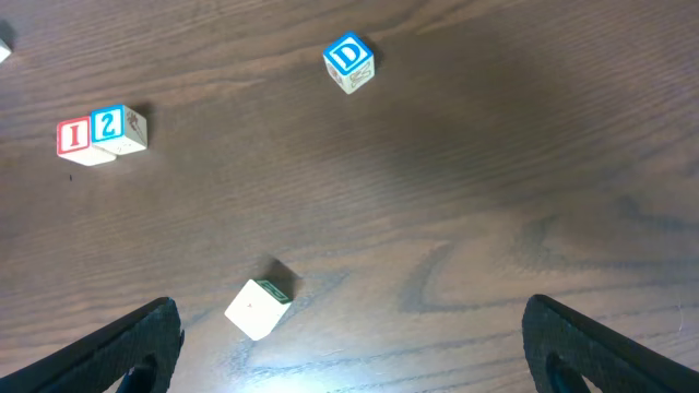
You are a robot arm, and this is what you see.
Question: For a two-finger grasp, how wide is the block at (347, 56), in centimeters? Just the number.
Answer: 3.4

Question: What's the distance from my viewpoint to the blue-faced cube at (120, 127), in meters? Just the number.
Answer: 0.285

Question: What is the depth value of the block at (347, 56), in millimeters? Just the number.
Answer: 276

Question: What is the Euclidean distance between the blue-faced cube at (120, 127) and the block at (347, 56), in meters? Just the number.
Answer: 0.192

